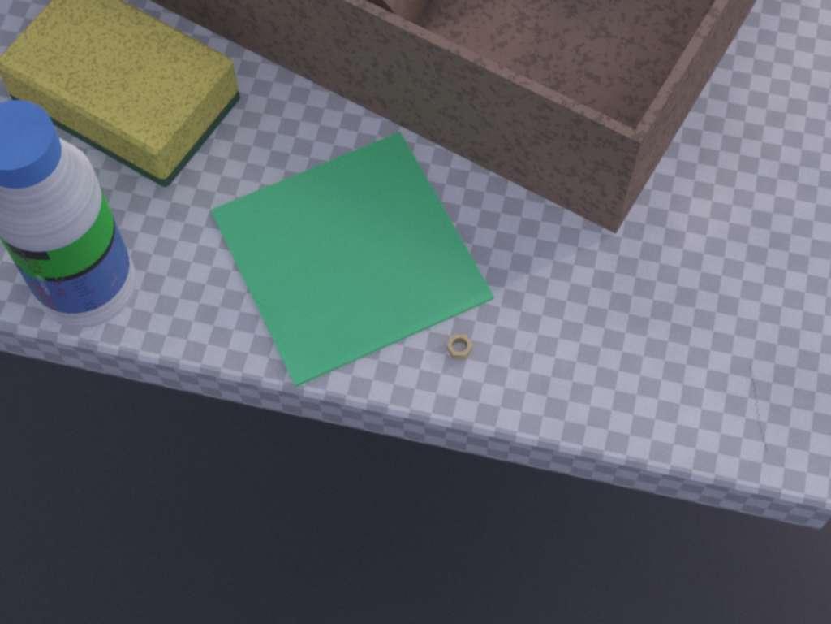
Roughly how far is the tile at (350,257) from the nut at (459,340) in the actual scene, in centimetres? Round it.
6
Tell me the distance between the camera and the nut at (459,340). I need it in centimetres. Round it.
58
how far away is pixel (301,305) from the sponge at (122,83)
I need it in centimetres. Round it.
13
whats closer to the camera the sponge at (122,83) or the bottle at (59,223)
bottle
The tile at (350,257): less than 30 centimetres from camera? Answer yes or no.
No
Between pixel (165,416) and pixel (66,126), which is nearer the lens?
pixel (66,126)
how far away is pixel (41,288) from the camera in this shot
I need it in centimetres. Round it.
55
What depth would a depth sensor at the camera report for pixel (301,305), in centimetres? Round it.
58
